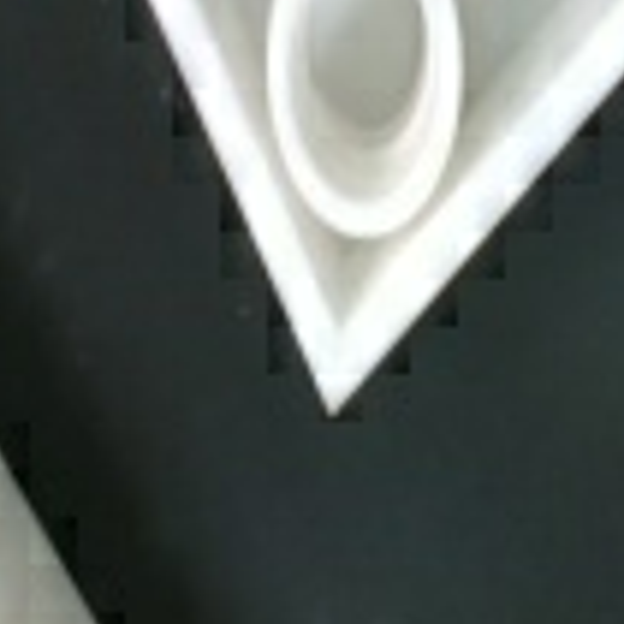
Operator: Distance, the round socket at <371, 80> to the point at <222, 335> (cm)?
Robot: 4.3 centimeters
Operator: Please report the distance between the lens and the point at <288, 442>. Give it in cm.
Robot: 20.1 centimeters
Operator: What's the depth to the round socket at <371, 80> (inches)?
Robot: 7.3 inches
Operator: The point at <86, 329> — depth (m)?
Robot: 0.199 meters
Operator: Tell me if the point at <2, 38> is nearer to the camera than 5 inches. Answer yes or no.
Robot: no
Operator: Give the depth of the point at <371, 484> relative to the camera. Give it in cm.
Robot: 20.2 centimeters
